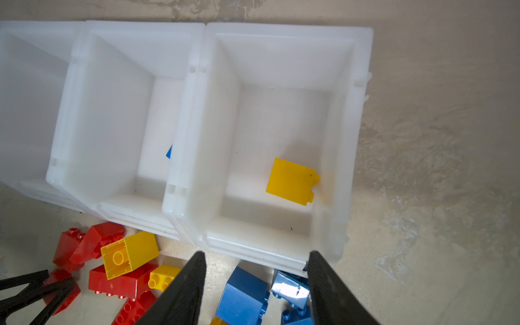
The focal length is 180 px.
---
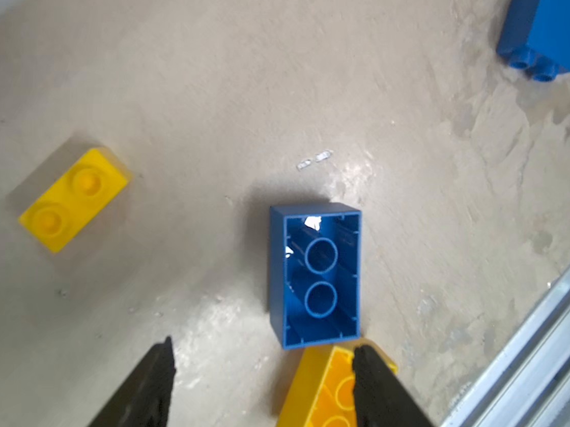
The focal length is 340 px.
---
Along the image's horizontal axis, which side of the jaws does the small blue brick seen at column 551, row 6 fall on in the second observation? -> Right
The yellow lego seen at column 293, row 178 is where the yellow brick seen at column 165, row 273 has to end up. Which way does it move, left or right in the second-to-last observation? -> Right
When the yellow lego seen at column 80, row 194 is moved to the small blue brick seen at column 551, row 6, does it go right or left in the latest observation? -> Right
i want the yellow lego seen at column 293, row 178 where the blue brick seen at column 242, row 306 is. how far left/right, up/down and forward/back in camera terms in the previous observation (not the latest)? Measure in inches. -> Left by 1.8 in, down by 4.4 in, forward by 0.2 in
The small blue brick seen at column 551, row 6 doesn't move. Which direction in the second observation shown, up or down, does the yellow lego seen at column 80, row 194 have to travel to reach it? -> Up
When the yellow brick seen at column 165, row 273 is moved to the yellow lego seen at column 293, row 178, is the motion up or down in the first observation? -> Up
